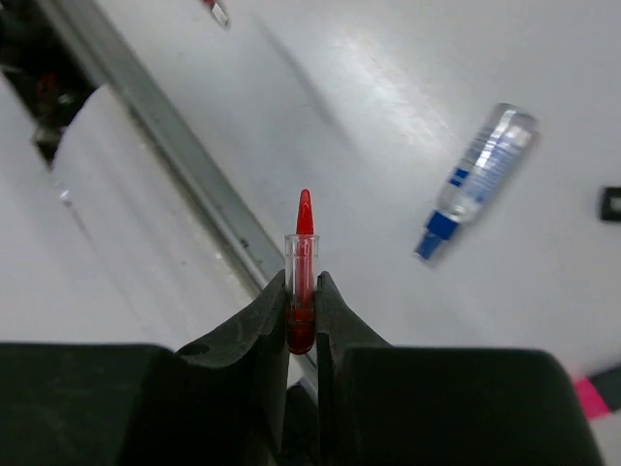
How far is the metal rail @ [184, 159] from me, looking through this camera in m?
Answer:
0.419
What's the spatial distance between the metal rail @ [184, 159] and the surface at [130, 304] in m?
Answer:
0.185
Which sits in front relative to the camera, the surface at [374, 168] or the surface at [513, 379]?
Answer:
surface at [513, 379]
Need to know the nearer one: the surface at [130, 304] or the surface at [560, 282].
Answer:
surface at [560, 282]
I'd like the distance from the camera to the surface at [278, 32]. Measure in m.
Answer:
0.362
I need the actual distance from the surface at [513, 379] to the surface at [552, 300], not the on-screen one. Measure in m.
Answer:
0.300
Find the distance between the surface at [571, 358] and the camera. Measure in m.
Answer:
0.280
